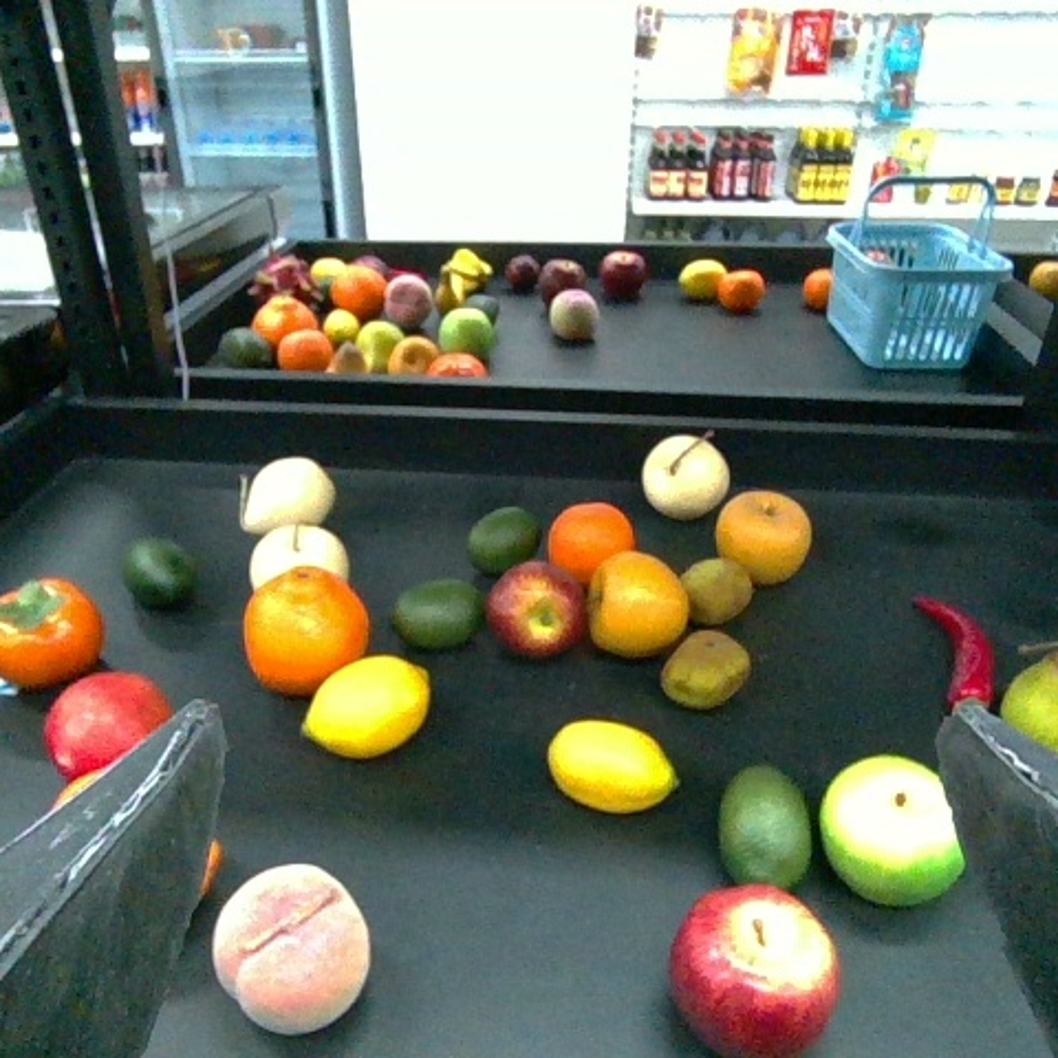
> If the wrist turned the camera toward the lemon at (366, 710), would it be turning left or right?
left
> To help a person at the camera spot the apple at (754, 964), should I tell them it's right or left of the lemon at (366, 710)?
right
